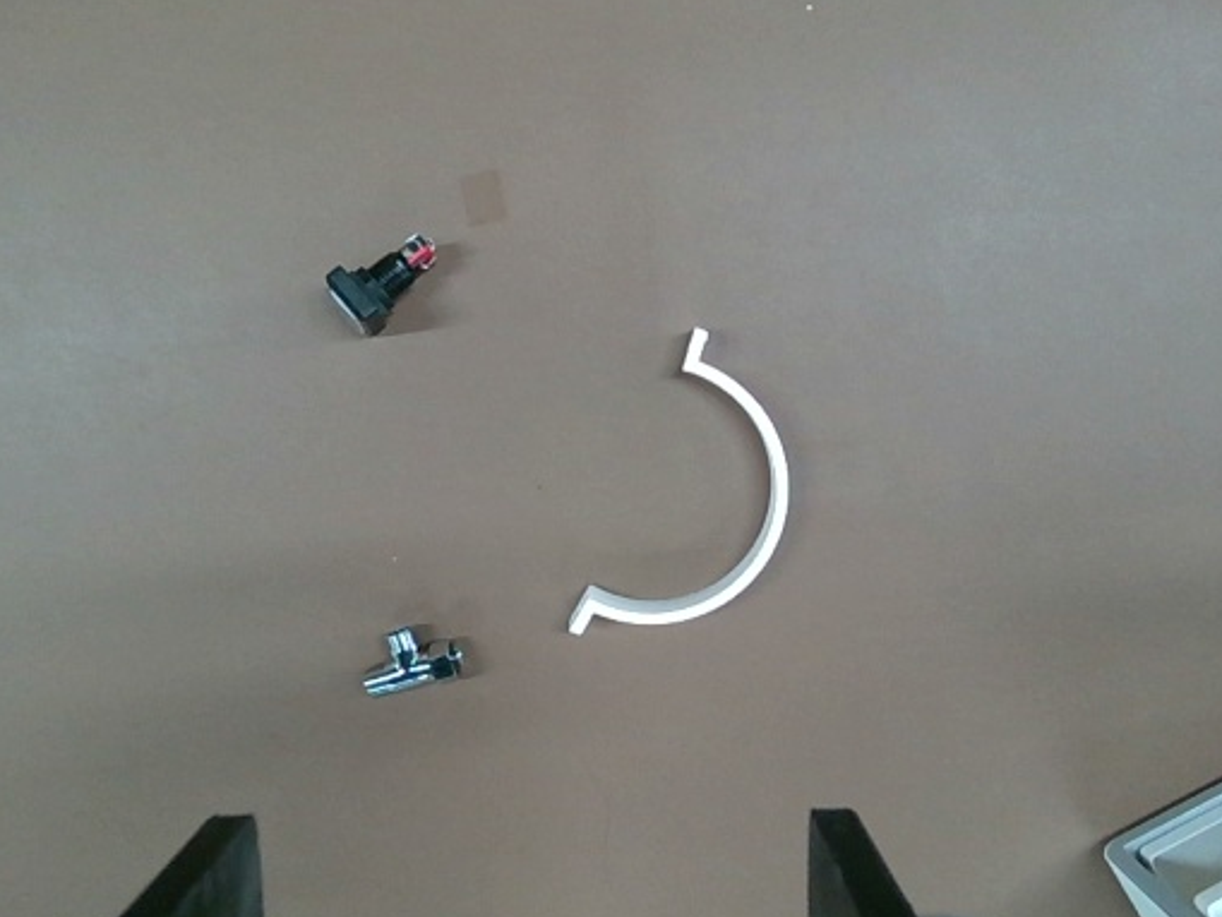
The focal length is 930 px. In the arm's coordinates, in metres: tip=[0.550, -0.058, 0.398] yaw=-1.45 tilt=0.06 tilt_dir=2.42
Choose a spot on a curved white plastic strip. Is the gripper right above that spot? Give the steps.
Curved white plastic strip: at (647, 613)
Where the gripper would land: (611, 498)
Offset right in the image ≈ 0.021 m
Offset up in the image ≈ -0.068 m
Image right, in the arm's axes = (cos(yaw), sin(yaw)) = (cos(-1.45), sin(-1.45)) = (0.121, -0.993)
Image up, in the arm's axes = (-sin(yaw), cos(yaw)) = (0.993, 0.121)
Move = offset right × image right + offset up × image up = 0.021 × (0.121, -0.993) + (-0.068) × (0.993, 0.121) = (-0.065, -0.029) m
Goal = tip + move = (0.550, -0.058) + (-0.065, -0.029) = (0.485, -0.087) m
Distance to move = √((-0.065)² + (-0.029)²) = 0.071 m
Lined up (within 0.02 m)? 0.071 ≥ 0.02, so no
